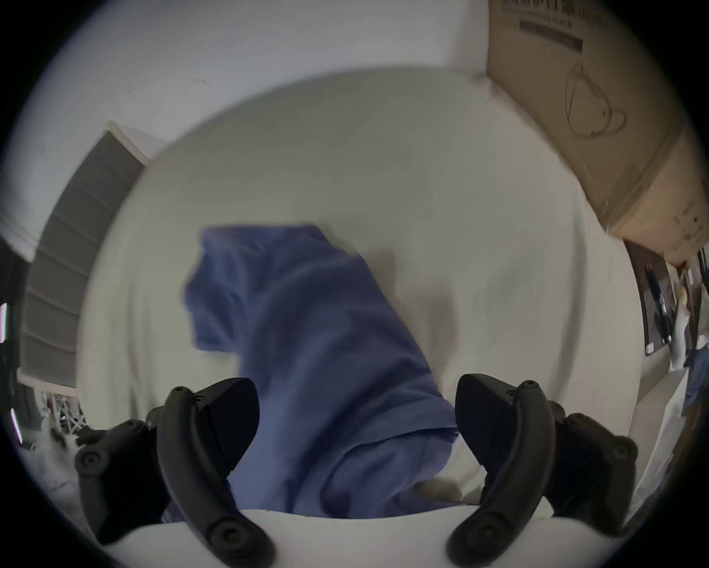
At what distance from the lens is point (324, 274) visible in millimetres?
148

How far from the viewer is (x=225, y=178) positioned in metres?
0.247

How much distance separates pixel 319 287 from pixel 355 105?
320 mm

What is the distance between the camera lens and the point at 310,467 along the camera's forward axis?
0.104 metres

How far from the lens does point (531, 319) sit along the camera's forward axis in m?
0.120

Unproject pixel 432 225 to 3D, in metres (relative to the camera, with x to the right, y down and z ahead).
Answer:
(0.064, -0.048, 0.161)

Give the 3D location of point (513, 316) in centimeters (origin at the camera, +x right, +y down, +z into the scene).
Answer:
(11.7, 2.3, 12.4)

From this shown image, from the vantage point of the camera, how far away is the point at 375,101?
26.3 centimetres

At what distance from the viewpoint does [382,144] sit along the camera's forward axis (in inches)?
8.30

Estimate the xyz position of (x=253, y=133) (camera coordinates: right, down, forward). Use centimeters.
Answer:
(-18.6, -27.9, 29.3)

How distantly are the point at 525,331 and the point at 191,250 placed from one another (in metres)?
0.344

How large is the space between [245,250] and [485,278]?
20.1 cm

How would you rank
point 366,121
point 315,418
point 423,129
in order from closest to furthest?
point 315,418, point 423,129, point 366,121

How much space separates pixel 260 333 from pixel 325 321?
0.049 meters

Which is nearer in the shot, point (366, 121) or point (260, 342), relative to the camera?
point (260, 342)

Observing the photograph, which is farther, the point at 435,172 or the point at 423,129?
the point at 423,129

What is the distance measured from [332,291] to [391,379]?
0.231ft

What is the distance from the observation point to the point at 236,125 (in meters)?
0.340

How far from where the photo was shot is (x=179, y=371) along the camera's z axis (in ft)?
0.498

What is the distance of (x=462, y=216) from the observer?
15.9 cm

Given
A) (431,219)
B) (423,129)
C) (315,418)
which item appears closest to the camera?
(315,418)

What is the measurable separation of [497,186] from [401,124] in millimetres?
151
